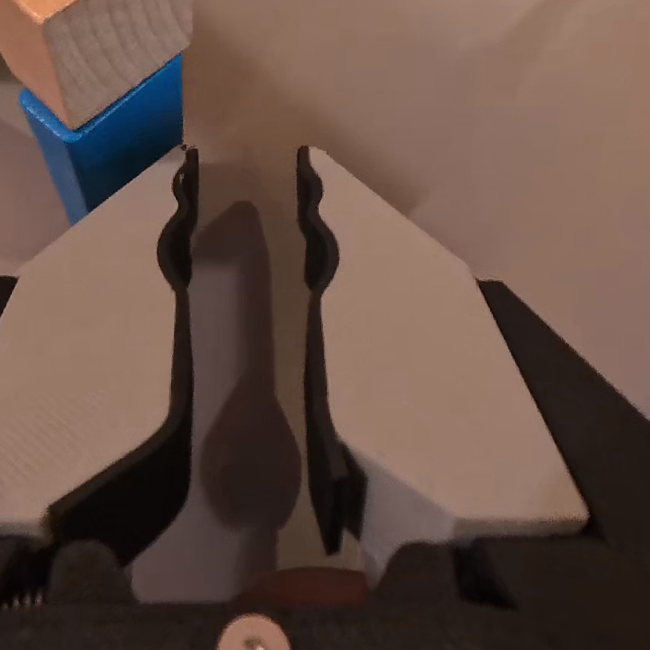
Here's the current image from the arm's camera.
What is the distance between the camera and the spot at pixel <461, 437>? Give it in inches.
~3.0 in
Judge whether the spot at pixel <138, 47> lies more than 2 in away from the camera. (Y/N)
Y
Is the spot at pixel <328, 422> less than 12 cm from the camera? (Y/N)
Y
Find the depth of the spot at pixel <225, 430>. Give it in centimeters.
~15.9 cm
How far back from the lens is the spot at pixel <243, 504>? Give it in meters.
~0.156 m
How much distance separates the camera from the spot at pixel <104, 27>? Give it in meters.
~0.088 m
